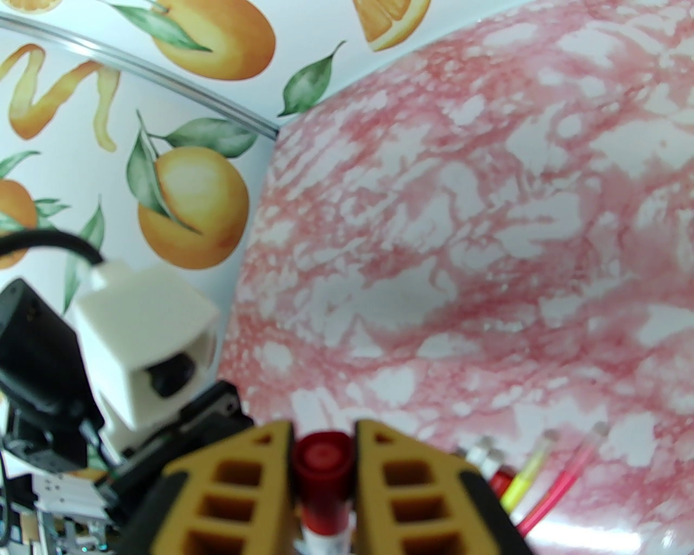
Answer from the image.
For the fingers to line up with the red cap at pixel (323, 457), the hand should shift 3 mm to the left.
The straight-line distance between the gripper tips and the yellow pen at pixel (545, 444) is 215 mm.
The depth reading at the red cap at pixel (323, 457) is 75 mm.
